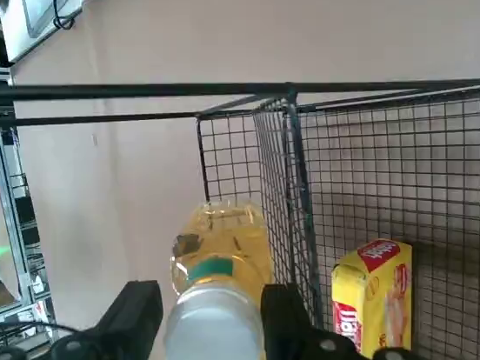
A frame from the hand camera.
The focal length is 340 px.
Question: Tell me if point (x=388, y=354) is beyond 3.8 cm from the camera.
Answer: yes

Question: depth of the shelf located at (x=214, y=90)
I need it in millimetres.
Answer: I'd say 116 mm.

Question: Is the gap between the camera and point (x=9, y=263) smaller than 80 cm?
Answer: no

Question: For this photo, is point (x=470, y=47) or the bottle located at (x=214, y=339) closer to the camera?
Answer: That would be the bottle located at (x=214, y=339).

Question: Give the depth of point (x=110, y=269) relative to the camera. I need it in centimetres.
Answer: Roughly 88 cm.

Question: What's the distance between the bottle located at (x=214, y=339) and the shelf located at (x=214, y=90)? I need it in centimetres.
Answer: Best guess: 9 cm.

